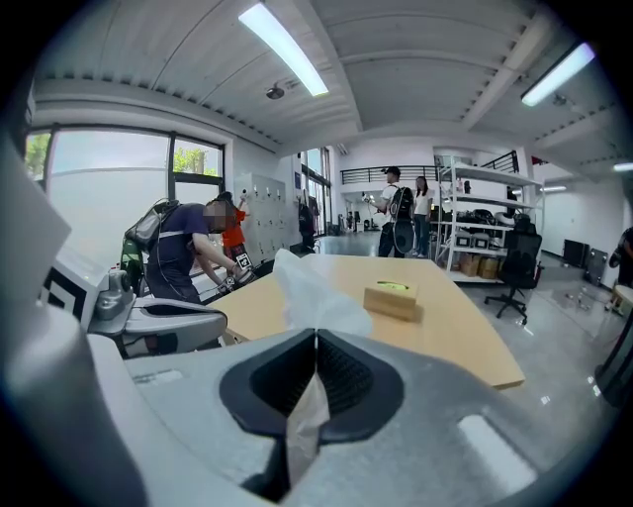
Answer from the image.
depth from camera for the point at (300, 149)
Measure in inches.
101.9 in
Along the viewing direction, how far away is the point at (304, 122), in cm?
202.5 cm
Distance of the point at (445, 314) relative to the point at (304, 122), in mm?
2997 mm
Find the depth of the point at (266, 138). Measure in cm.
234.1 cm
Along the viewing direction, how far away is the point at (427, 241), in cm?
237.5 cm
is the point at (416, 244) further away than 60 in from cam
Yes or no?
yes
